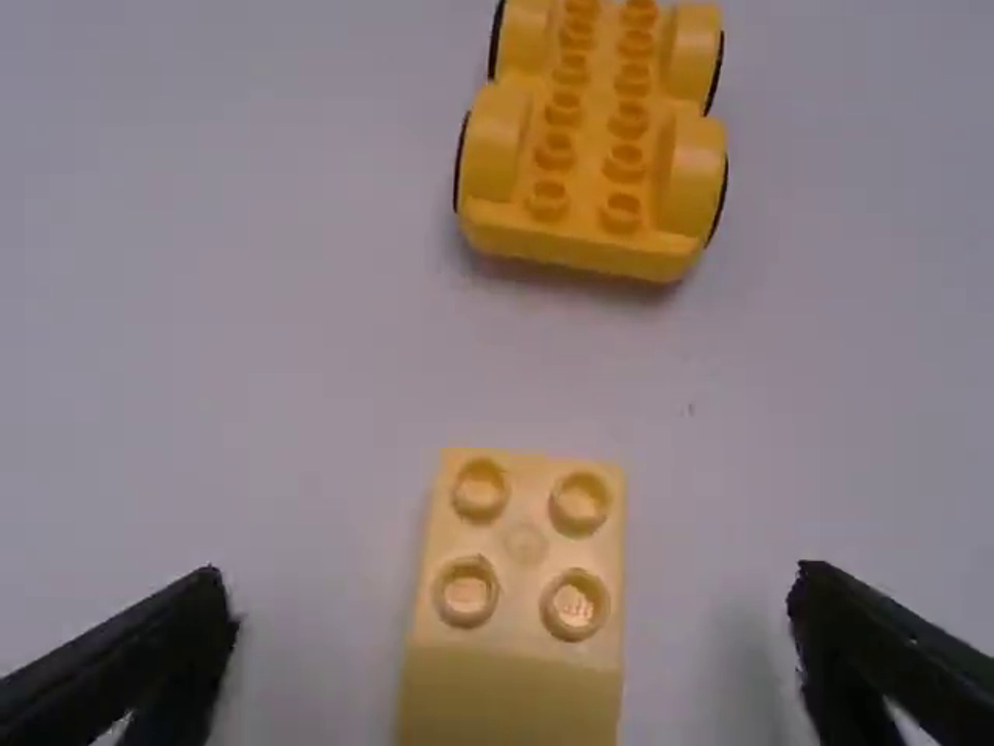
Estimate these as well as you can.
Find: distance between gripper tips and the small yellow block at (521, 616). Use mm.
8mm
